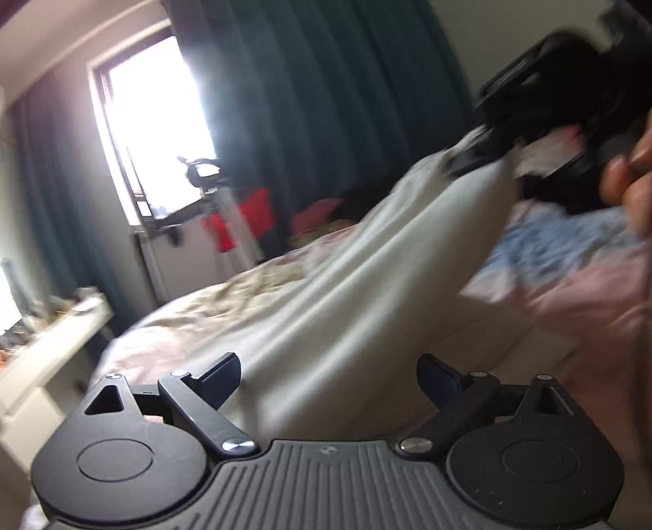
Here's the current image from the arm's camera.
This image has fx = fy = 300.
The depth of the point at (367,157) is 1.7 m.
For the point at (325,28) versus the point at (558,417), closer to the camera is the point at (558,417).
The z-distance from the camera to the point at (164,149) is 1.6 m.
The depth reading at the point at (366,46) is 1.5 m.
